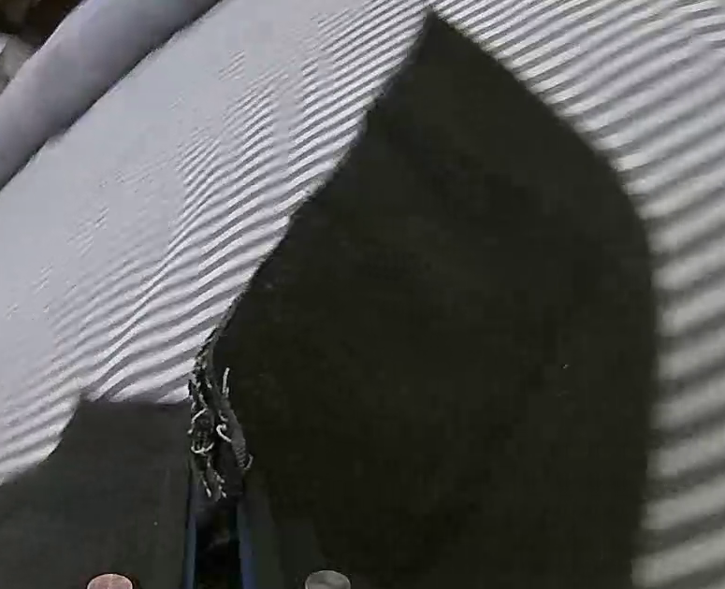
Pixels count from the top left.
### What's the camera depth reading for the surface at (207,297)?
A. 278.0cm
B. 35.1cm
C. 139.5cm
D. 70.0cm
B

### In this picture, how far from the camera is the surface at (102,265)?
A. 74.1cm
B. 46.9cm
B

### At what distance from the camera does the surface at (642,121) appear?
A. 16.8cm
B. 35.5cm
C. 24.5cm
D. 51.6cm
C

